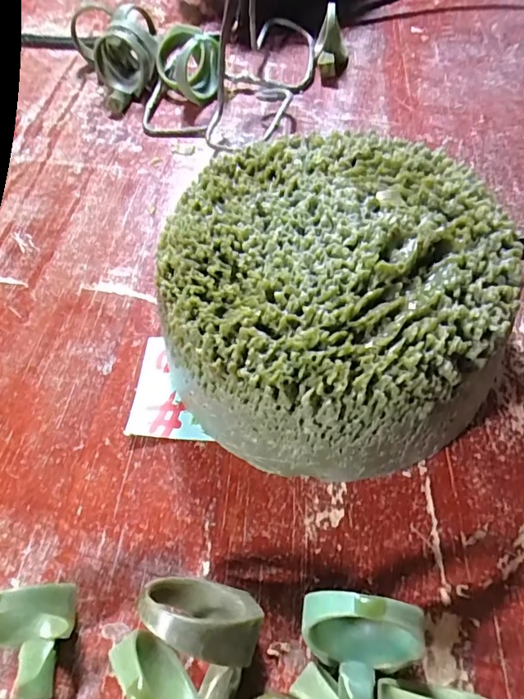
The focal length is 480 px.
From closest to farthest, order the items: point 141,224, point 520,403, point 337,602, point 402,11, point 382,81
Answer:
1. point 337,602
2. point 520,403
3. point 141,224
4. point 382,81
5. point 402,11

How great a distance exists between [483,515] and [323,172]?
11.1 centimetres

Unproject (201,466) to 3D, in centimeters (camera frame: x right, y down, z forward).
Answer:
(-1.9, 3.6, 14.5)

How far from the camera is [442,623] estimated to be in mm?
120

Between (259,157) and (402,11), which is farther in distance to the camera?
(402,11)

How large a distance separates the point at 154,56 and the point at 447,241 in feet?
0.638

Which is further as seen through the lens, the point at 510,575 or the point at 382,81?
the point at 382,81

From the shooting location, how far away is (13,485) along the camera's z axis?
0.146m

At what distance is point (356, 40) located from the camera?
0.856 feet

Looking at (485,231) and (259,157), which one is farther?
(259,157)

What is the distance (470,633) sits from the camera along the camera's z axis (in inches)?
4.67

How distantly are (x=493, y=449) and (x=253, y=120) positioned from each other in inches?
7.16

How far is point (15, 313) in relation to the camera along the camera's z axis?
0.592ft

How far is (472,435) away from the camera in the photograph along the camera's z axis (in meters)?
0.144

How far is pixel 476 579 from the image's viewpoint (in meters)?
0.125

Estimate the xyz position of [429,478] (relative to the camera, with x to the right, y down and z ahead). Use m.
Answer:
(0.049, 0.038, 0.139)

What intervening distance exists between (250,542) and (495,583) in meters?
0.065

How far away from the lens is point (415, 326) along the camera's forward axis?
0.114 m

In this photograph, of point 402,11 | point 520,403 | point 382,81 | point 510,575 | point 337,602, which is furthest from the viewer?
point 402,11

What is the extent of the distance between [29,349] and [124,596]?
0.302ft

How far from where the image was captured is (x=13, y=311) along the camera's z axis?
0.594 ft

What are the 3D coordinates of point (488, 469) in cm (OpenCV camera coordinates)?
(6.6, 3.5, 13.9)

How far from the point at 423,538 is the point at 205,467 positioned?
0.214 ft
